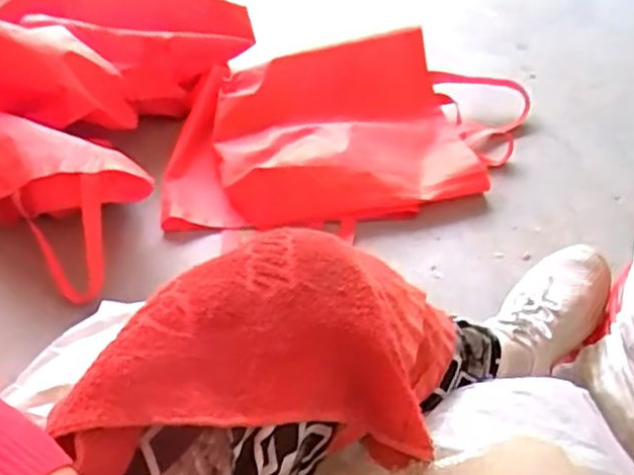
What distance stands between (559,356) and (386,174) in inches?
16.27

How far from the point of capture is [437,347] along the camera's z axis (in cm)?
55.3

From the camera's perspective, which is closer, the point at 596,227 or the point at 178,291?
the point at 178,291

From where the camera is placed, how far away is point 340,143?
1.073 meters

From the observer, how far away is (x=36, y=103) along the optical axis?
1.091m

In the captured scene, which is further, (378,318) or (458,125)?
(458,125)

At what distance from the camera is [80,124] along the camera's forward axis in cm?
110.7

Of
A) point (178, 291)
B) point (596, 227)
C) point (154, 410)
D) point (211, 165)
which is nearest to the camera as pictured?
point (154, 410)

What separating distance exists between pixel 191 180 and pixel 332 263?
679 millimetres

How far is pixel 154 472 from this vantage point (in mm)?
381

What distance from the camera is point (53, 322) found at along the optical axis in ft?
3.104

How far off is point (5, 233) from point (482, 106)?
2.661ft

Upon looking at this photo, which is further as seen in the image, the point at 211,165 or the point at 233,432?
the point at 211,165

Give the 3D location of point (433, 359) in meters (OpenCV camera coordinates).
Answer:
(0.089, 0.093, 0.545)

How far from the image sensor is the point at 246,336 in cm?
39.5

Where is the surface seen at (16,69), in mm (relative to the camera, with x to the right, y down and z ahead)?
(-450, -252, 1061)

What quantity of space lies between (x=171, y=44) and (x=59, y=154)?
27.4 centimetres

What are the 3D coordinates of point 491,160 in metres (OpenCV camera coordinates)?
(0.284, -0.126, 1.165)

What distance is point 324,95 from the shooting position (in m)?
1.153

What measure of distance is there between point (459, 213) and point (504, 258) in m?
0.106

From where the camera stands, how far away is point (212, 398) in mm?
380

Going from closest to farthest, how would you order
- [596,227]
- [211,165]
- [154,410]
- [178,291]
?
[154,410]
[178,291]
[596,227]
[211,165]

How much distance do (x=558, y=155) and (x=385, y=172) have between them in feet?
1.030
